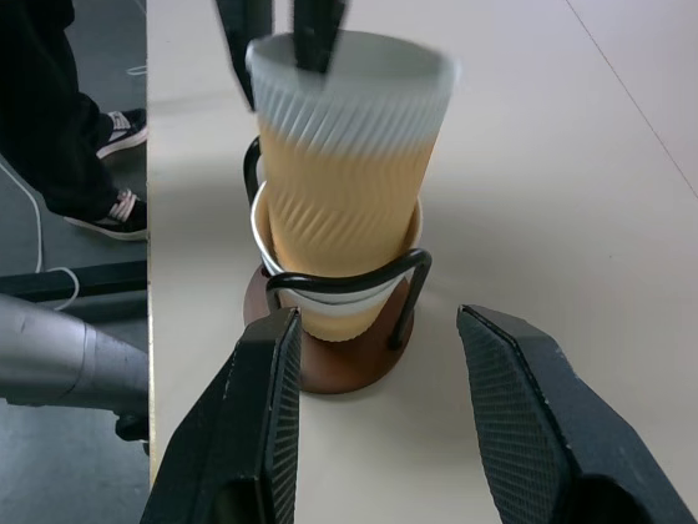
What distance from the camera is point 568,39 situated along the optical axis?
458 mm

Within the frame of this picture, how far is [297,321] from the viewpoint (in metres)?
0.095

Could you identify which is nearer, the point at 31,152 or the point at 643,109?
the point at 643,109

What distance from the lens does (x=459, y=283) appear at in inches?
12.94

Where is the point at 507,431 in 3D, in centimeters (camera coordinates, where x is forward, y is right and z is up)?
(7.6, 2.4, -2.6)

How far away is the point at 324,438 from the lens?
10.92 inches

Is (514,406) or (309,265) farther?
(309,265)

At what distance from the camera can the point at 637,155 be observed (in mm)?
394

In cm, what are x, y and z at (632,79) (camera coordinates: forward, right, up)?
(43.5, 24.4, 15.8)

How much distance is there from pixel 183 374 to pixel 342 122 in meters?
0.205

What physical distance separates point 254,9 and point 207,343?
0.198 m

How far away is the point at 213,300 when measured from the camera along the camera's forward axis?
316mm

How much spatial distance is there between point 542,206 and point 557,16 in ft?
0.741

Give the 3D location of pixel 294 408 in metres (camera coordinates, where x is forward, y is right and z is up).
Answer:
(0.080, -0.009, -0.024)

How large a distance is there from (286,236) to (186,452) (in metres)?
0.141

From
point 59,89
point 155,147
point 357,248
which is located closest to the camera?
point 357,248

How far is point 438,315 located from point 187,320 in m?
0.160

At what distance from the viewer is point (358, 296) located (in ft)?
0.680

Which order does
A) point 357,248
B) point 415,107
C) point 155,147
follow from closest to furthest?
point 415,107
point 357,248
point 155,147

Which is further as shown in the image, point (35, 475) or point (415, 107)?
point (35, 475)

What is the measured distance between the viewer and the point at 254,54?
16.0 cm

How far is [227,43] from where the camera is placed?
0.183 m
